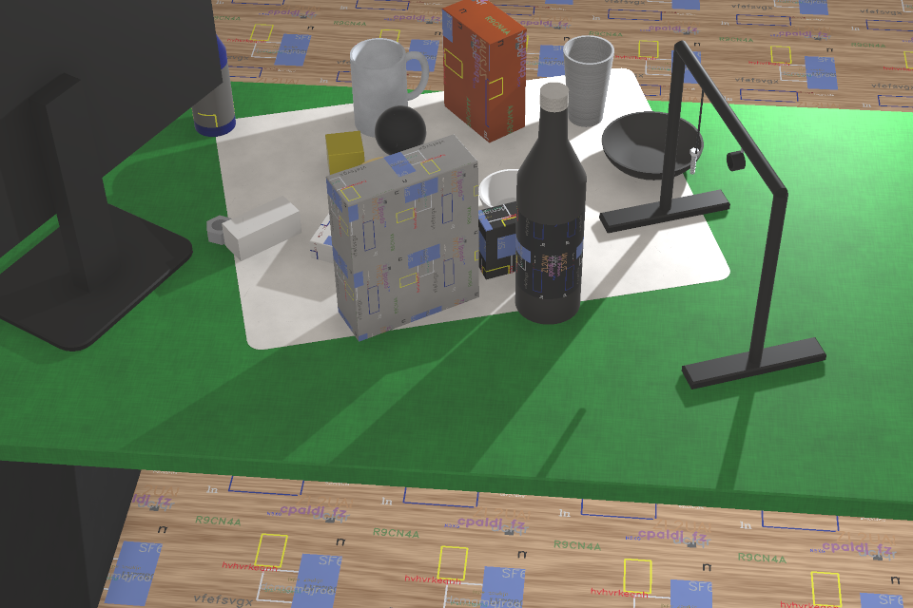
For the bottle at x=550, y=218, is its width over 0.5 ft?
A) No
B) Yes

A) No

